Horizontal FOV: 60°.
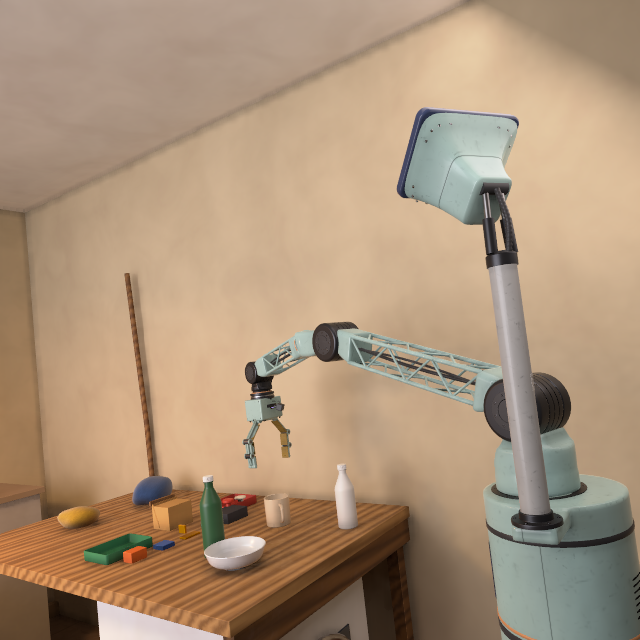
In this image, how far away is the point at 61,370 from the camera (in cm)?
354.2

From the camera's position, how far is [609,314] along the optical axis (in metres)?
1.729

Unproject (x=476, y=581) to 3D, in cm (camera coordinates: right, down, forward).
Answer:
(56.3, 94.2, 198.3)

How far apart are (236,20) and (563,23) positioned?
3.616 ft

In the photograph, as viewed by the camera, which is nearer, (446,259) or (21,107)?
(446,259)

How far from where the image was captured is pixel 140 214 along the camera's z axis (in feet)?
10.056

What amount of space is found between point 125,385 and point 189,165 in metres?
1.293

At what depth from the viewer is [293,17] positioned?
1.961 m

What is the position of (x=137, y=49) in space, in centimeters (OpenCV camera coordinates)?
(-67.8, -100.6, 204.8)

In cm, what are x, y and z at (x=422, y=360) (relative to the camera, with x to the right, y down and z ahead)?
(39.0, 15.4, 209.6)

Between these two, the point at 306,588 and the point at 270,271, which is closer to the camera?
the point at 306,588

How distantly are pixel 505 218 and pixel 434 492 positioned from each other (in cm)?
135.3

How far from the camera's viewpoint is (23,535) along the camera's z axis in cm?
233.6

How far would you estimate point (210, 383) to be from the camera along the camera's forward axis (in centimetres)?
275.8

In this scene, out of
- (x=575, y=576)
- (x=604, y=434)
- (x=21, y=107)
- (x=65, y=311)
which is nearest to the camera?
(x=575, y=576)

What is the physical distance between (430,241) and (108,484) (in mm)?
2409

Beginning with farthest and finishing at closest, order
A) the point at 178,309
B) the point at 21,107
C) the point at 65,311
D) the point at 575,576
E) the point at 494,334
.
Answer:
the point at 65,311 → the point at 178,309 → the point at 21,107 → the point at 494,334 → the point at 575,576

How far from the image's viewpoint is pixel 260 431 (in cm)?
257.0

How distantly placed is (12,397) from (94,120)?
1982 millimetres

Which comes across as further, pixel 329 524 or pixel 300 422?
pixel 300 422

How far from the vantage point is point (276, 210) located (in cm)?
250.2

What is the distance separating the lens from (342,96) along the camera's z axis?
2293mm

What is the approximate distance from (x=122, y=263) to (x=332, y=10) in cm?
186.1
